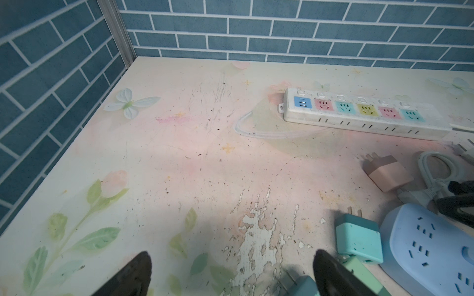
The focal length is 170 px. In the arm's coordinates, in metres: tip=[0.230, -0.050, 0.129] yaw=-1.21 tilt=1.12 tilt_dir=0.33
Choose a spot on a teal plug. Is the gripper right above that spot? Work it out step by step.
Teal plug: at (358, 233)
Where the gripper would land: (226, 273)
Gap right in the picture ~ 0.156 m
Gap up in the picture ~ 0.035 m
Picture right, in the arm's axes = (cos(yaw), sin(yaw)) = (cos(-1.21), sin(-1.21)) = (0.353, -0.936)
Picture up, in the arm's axes = (-sin(yaw), cos(yaw)) = (0.936, 0.353)
Move = gap right * picture right + gap up * picture up = 0.156 * (0.353, -0.936) + 0.035 * (0.936, 0.353) = (0.088, -0.134) m
New position = tip + move = (0.230, -0.050) + (0.088, -0.134) = (0.318, -0.184) m
Length of the move = sqrt(0.088**2 + (-0.134)**2) = 0.160 m
Lined up (within 0.02 m)? 0.160 >= 0.02, so no
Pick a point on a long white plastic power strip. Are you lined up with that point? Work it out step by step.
Long white plastic power strip: at (408, 119)
Where the gripper would land: (226, 273)
Gap right in the picture ~ 0.336 m
Gap up in the picture ~ 0.223 m
Picture right, in the arm's axes = (cos(yaw), sin(yaw)) = (cos(-1.21), sin(-1.21)) = (0.353, -0.936)
Picture up, in the arm's axes = (-sin(yaw), cos(yaw)) = (0.936, 0.353)
Move = gap right * picture right + gap up * picture up = 0.336 * (0.353, -0.936) + 0.223 * (0.936, 0.353) = (0.327, -0.236) m
New position = tip + move = (0.230, -0.050) + (0.327, -0.236) = (0.557, -0.286) m
Length of the move = sqrt(0.327**2 + (-0.236)**2) = 0.403 m
Lined up (within 0.02 m)? 0.403 >= 0.02, so no
